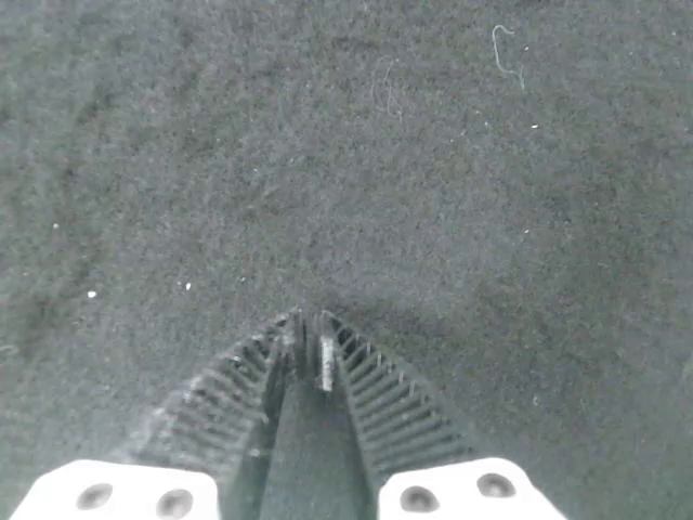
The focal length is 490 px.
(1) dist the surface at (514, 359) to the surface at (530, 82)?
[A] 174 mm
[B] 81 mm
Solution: [B] 81 mm
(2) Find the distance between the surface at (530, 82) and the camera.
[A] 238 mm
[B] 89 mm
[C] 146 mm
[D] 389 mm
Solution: [C] 146 mm
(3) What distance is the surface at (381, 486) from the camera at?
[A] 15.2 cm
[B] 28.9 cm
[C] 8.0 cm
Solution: [C] 8.0 cm
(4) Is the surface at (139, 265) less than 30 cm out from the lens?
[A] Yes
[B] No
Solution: [A] Yes
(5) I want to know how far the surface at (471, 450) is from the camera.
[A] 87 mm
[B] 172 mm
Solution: [A] 87 mm
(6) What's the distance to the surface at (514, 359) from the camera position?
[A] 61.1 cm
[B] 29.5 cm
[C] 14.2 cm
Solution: [C] 14.2 cm
